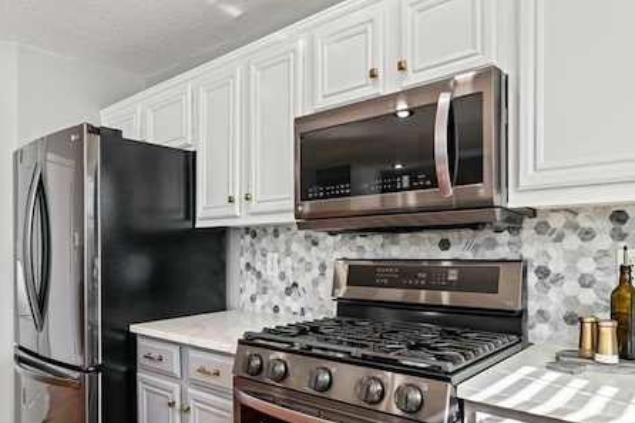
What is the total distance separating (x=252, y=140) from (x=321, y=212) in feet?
1.89

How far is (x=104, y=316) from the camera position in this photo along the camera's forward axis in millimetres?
2204

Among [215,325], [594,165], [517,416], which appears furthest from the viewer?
[215,325]

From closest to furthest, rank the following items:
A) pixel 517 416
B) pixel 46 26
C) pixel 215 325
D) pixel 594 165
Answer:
pixel 517 416, pixel 594 165, pixel 215 325, pixel 46 26

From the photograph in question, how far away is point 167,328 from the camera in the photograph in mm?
2222

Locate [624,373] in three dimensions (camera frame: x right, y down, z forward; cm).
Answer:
(85, 45, 143)

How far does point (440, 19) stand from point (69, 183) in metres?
1.71

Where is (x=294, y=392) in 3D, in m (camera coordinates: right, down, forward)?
(-0.08, 0.59, 1.61)

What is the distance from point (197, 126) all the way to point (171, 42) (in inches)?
31.5

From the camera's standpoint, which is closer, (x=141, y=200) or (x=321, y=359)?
(x=321, y=359)

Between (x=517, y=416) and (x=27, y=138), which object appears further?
(x=27, y=138)

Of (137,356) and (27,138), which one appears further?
(27,138)

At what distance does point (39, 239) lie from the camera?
2.44m

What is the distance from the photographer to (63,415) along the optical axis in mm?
2241

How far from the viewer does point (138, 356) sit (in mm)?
2303

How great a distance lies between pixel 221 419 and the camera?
6.34 ft

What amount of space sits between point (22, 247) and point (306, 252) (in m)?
1.48

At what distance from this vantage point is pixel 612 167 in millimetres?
1446

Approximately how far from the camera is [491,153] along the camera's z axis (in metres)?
1.60

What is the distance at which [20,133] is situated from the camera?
121 inches

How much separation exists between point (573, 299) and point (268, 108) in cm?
143

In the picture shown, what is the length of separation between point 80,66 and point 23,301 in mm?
1643

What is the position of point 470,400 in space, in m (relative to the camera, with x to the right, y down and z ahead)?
(0.40, 0.49, 1.31)
